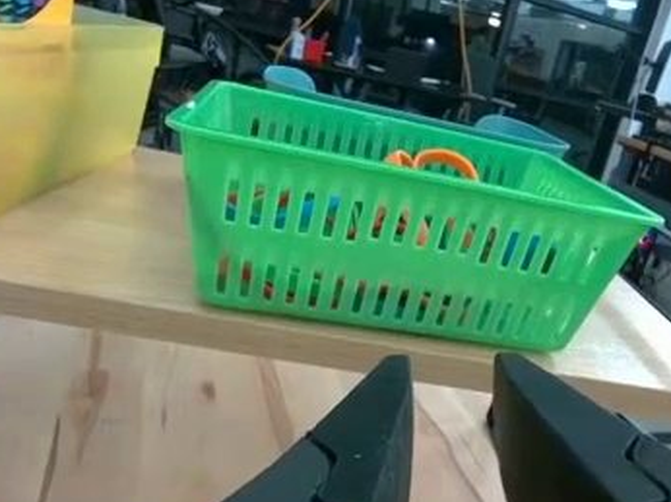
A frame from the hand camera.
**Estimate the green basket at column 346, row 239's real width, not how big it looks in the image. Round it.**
14cm.

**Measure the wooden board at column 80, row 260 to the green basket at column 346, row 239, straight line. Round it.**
10cm.

